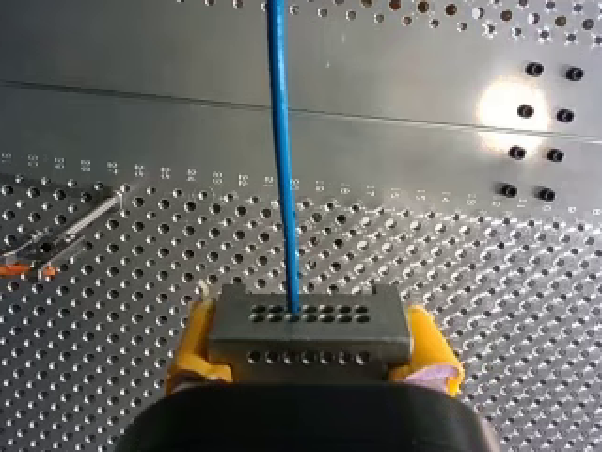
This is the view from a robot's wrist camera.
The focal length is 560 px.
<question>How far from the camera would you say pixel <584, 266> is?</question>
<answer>46.4 cm from the camera.</answer>
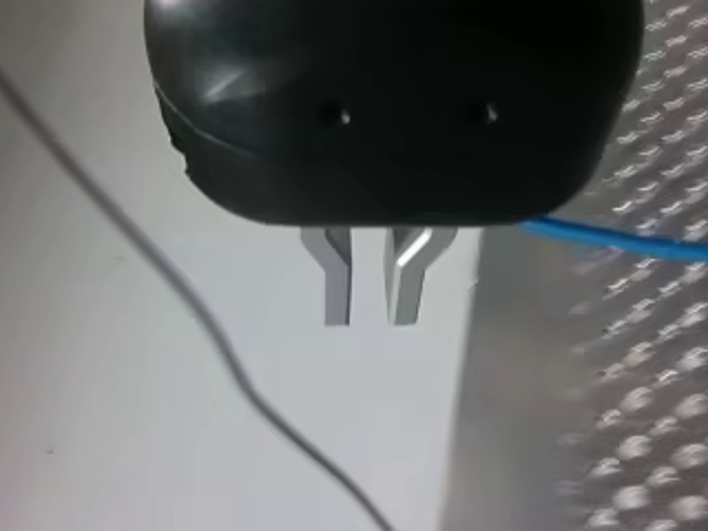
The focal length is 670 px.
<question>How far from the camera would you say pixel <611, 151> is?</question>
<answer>33.8 cm from the camera.</answer>
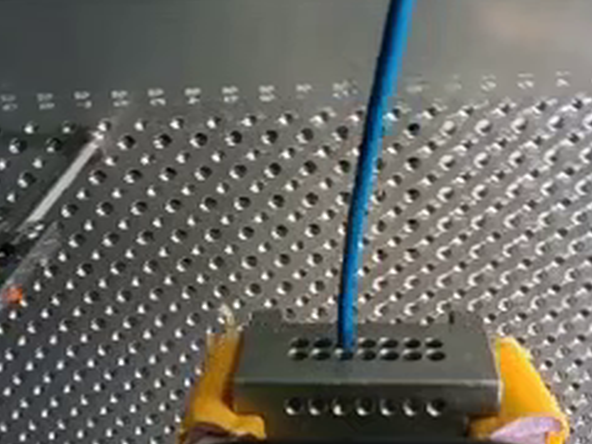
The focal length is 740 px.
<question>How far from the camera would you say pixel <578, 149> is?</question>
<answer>41.4 cm from the camera.</answer>
